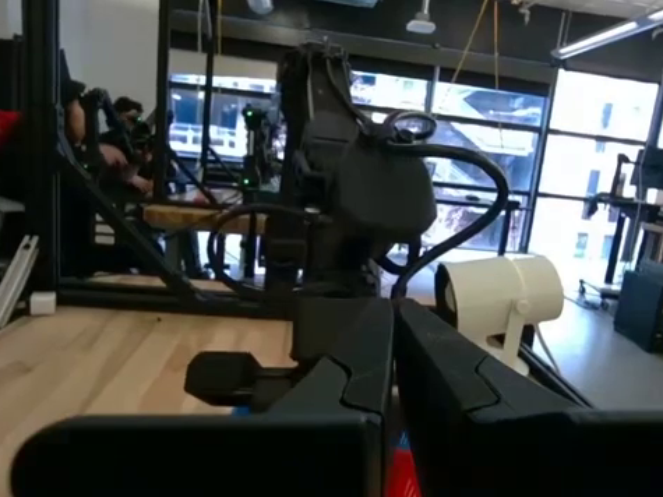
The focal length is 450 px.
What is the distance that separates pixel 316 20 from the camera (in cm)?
396.7

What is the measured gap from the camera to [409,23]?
3.913 m

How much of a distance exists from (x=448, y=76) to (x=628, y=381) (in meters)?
2.980

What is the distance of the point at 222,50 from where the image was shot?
3.874 m

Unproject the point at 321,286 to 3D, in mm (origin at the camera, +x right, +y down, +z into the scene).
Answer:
(-6, 25, 304)

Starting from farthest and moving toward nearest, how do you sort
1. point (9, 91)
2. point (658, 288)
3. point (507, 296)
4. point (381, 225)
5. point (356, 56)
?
point (356, 56), point (9, 91), point (658, 288), point (507, 296), point (381, 225)

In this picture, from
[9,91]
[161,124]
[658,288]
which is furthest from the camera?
[9,91]

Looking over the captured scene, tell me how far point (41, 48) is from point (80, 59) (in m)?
3.355

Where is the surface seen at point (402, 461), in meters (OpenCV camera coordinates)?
(0.055, 0.162, 0.345)

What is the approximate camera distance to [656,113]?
13.712 feet

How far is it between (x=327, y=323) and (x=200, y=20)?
153.99 inches

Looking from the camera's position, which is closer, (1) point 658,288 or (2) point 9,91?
(1) point 658,288

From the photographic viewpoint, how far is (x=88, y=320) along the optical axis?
0.677m

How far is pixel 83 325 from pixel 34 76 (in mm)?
358

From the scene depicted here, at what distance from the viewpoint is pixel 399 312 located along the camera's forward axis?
96 millimetres

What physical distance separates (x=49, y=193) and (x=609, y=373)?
2841mm

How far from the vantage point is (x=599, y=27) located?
4.078 meters

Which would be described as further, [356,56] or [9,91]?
[356,56]

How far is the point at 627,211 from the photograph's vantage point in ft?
11.276

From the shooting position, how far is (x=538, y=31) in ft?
13.438

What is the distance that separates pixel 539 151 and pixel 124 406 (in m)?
4.563

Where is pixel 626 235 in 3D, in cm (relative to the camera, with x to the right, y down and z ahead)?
(235.9, -10.5, 349.3)

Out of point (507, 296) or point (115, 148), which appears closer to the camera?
point (507, 296)
